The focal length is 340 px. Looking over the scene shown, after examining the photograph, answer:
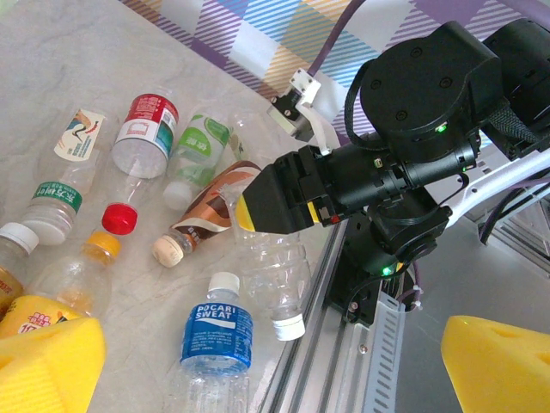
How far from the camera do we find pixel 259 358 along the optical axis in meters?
0.351

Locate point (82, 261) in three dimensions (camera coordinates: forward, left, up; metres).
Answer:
(0.285, 0.159, -0.046)

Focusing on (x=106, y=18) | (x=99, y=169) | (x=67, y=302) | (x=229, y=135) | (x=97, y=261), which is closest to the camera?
(x=67, y=302)

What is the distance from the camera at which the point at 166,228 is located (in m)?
0.396

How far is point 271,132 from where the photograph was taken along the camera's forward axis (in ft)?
1.932

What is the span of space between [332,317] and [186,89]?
1.421ft

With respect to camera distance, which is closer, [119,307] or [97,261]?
[97,261]

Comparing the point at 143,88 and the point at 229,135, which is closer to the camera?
the point at 229,135

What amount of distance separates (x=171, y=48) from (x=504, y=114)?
23.04 inches

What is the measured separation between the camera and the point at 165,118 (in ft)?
1.379

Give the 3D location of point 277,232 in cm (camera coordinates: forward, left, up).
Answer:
(28.2, -0.6, -2.1)

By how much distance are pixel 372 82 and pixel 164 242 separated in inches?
9.93

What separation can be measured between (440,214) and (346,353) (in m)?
0.194

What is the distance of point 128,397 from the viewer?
0.926ft

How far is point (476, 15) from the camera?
1.747 ft

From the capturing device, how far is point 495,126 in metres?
0.227

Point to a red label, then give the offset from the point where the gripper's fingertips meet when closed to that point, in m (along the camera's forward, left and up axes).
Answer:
[144,129], offset (0.296, 0.145, 0.125)

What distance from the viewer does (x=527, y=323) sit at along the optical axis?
57.9 centimetres

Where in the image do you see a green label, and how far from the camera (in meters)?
(198,141), 0.425 meters

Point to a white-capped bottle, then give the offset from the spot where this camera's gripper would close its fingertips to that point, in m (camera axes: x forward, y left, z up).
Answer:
(215, 336), offset (0.189, 0.047, -0.073)
